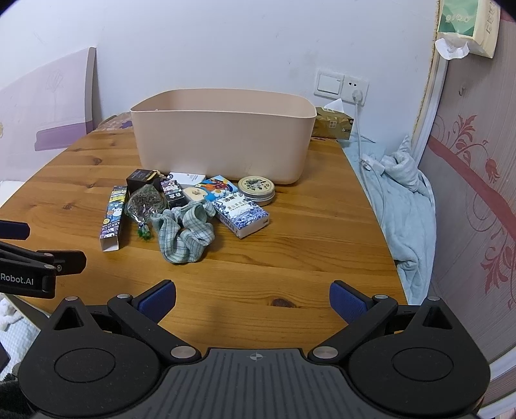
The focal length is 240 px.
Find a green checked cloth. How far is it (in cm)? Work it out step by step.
Location: (181, 248)
Edge pixels: (180, 207), (197, 261)
Span in pixels = √((197 - 180)² + (261 - 207)²) = 57 px
True span ≈ 6.0 cm
Depth = focal length · true span / span in pixels = 240 · 6.0 / 57 = 25.3 cm
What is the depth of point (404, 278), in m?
0.45
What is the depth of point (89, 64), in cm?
55.5
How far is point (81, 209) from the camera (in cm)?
30.5
